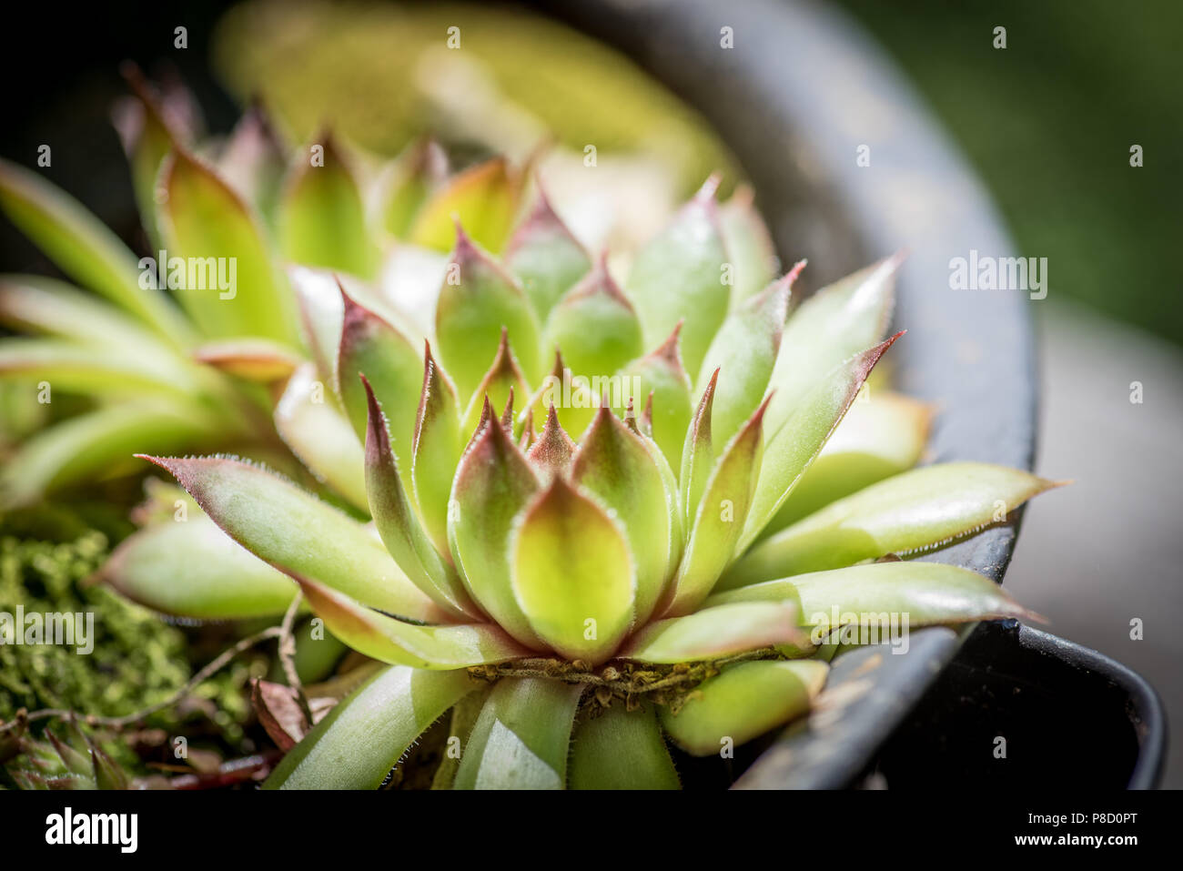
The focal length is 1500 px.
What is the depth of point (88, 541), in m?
0.163
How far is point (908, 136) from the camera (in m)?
0.191
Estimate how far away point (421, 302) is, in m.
0.151
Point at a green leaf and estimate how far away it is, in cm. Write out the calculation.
Location: (892, 520)
Opposite edges: (729, 572), (1053, 481)
Apparent span = √((1053 − 729)² + (572 − 481)²) = 337 px
Actual span ≈ 3.0 cm
Distance from the camera = focal length × actual span ÷ apparent span = 1500 × 3.0 ÷ 337 = 13.4 cm
